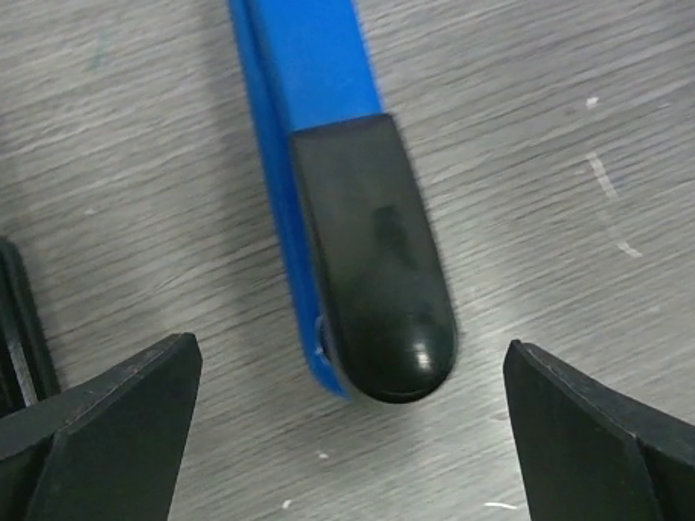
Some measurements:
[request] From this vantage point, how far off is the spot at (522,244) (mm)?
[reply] approximately 195 mm
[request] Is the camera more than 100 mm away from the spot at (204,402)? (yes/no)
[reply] yes
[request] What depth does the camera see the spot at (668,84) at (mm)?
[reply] approximately 204 mm
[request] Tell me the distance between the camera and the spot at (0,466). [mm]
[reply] approximately 69 mm
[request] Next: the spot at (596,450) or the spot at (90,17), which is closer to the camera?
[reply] the spot at (596,450)
